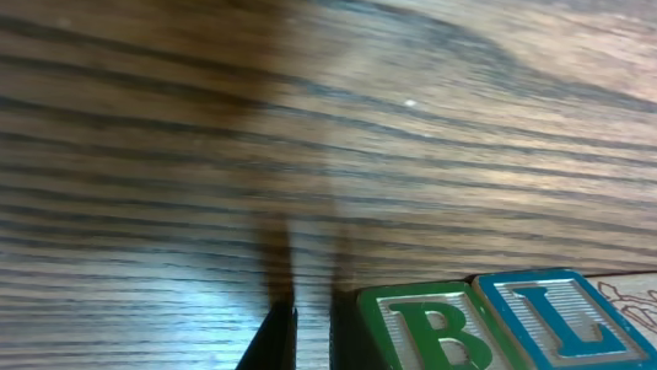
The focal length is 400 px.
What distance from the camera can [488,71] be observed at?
0.073 meters

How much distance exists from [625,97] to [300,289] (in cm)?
7.9

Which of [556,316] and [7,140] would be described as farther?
[556,316]

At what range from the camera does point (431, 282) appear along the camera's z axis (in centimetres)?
10.1

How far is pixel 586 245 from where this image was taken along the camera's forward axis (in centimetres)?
10.5

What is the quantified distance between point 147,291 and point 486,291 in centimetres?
7.8

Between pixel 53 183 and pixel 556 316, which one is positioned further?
pixel 556 316

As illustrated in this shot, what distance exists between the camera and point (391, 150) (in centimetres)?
7.8

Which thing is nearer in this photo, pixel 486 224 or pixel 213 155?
pixel 213 155

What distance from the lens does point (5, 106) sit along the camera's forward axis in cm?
5.9

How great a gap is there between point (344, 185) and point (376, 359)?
32 mm

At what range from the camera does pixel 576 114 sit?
8.2 centimetres

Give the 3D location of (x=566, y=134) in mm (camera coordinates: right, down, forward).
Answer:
(49, -10, 84)

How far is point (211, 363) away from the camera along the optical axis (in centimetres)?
10.0

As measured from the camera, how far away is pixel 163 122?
6.6 cm

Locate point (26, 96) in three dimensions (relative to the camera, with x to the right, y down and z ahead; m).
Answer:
(-0.047, -0.014, 0.059)

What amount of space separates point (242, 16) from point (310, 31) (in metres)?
0.011

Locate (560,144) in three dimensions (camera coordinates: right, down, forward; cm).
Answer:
(4.9, -0.9, 8.6)

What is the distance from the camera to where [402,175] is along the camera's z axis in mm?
81

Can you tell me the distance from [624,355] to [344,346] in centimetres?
6.1
